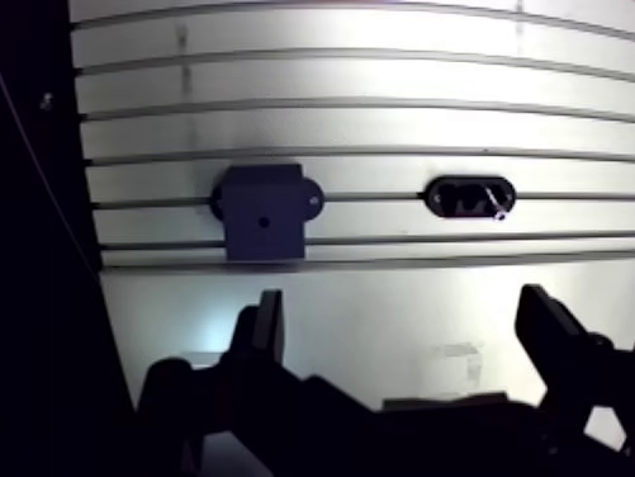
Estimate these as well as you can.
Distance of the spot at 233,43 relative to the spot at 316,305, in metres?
~0.296m
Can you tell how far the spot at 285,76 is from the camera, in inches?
I'd estimate 18.1in.
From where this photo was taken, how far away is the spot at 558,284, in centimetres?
Around 55.3cm.
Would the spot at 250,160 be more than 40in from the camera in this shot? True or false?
false
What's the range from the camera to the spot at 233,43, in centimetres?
It's 44.5cm away.
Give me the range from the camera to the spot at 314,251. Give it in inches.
It's about 21.0in away.
